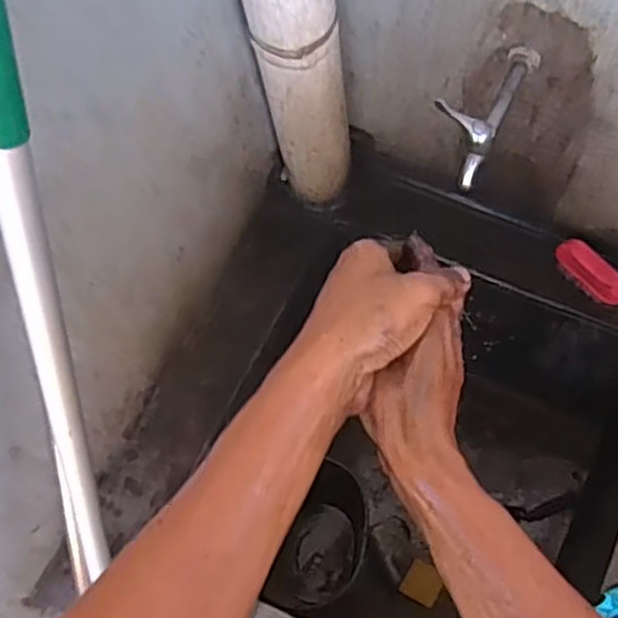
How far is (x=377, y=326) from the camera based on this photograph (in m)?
0.41

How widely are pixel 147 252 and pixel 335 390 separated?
0.63 m

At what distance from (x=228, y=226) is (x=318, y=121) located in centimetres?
21.8

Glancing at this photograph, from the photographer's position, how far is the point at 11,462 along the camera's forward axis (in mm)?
857

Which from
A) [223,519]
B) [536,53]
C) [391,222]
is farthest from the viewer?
[391,222]

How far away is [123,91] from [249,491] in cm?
56.4

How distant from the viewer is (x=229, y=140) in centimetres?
105.0

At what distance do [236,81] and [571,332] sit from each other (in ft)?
2.19

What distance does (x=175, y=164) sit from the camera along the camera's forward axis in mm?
958

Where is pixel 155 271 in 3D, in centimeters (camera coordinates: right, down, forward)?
(-19.7, -4.6, 100.8)

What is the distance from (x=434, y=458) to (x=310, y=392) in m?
0.08

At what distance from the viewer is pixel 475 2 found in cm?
85.6

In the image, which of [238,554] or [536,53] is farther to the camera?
[536,53]

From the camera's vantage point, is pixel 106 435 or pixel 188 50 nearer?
pixel 188 50

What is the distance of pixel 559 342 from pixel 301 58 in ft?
2.11

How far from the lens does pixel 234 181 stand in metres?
1.10

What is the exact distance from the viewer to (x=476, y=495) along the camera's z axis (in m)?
0.39

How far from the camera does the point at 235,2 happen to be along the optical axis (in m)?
0.93

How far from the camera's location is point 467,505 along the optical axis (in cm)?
38.9

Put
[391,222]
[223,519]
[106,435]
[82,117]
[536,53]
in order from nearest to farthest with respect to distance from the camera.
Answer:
[223,519], [82,117], [536,53], [106,435], [391,222]

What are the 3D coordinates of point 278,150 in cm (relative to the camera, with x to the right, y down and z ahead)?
(-4.2, -24.4, 117.5)

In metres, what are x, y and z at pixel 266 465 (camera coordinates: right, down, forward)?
(-0.021, 0.082, 0.382)
